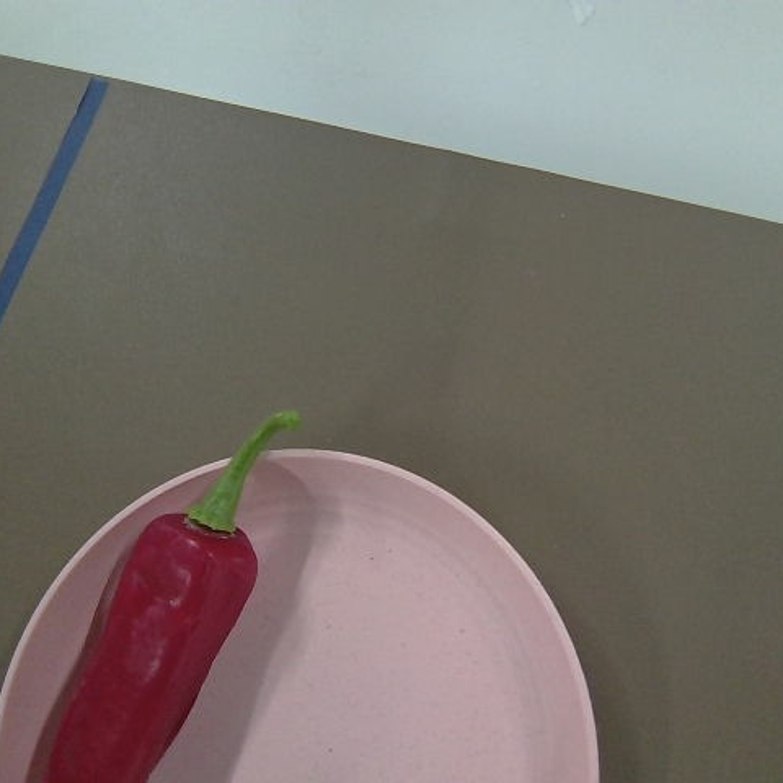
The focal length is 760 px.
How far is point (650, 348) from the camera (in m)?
0.296
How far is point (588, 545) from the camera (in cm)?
28.0
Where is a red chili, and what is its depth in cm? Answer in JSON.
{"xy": [190, 570], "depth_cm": 25.0}
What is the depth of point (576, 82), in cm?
40.3
